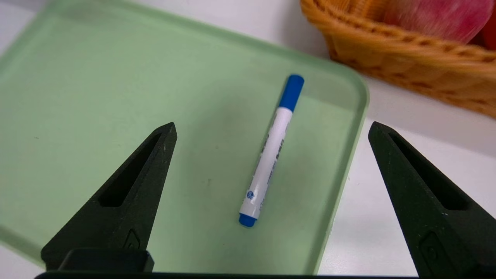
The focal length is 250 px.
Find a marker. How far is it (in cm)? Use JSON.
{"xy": [274, 140], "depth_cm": 22.9}
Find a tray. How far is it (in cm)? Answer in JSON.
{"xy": [116, 68], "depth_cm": 27.3}
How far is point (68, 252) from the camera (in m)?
0.061
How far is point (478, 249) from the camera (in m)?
0.066
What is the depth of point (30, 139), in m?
0.248
